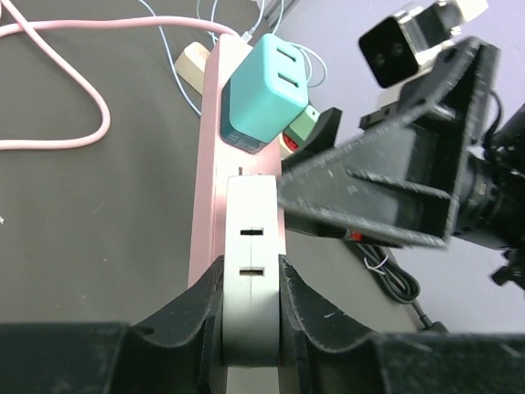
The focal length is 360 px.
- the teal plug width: 5.8 centimeters.
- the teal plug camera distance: 16.5 centimeters.
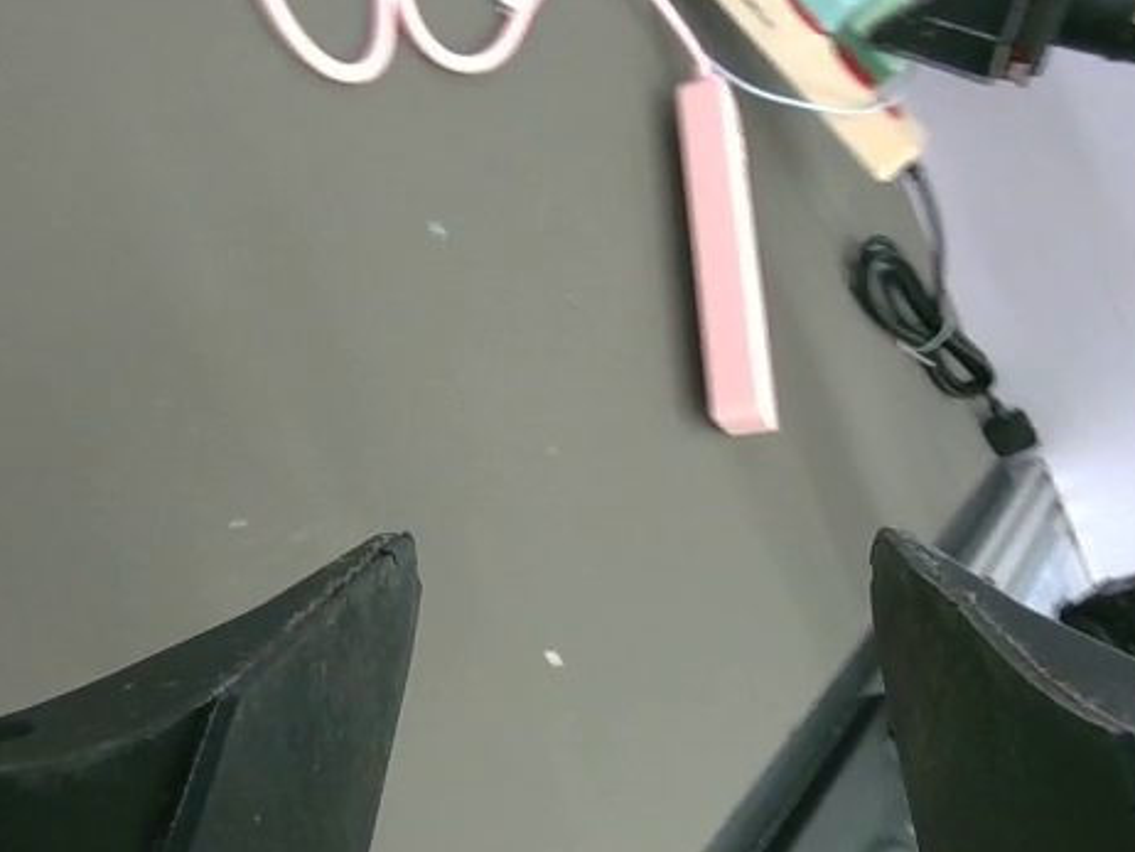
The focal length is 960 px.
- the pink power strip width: 3.7 centimeters.
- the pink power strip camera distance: 50.2 centimeters.
